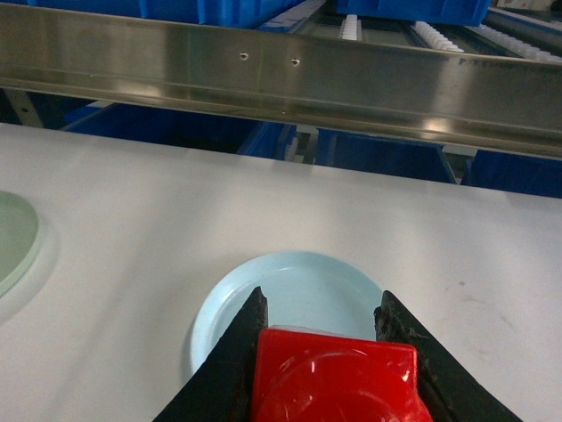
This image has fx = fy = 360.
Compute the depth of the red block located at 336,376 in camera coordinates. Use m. 0.064 m
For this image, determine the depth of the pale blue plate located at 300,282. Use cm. 35.6 cm
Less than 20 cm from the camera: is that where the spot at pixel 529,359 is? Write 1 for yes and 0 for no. 0
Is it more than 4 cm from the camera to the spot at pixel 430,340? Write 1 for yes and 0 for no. 1
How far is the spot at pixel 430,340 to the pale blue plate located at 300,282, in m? 0.287 m
